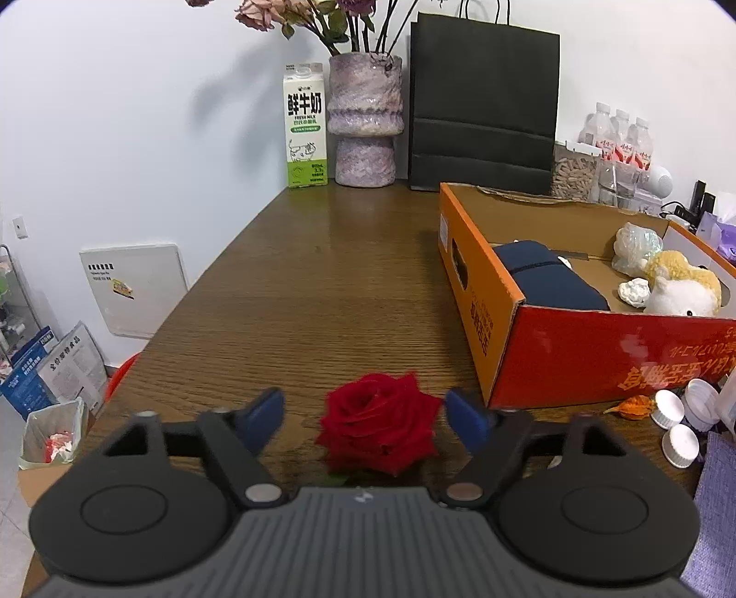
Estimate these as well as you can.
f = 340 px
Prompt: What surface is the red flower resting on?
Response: It is resting on a brown wooden table.

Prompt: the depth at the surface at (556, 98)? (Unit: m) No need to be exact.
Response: 0.43 meters.

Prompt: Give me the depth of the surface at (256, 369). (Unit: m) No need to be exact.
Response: 0.21 meters.

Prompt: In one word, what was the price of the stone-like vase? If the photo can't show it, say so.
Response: Unknown

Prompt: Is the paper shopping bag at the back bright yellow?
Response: No, it's black.

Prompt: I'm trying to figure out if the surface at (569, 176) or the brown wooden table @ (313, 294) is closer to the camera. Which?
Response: The brown wooden table @ (313, 294).

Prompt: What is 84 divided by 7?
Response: It's 12.

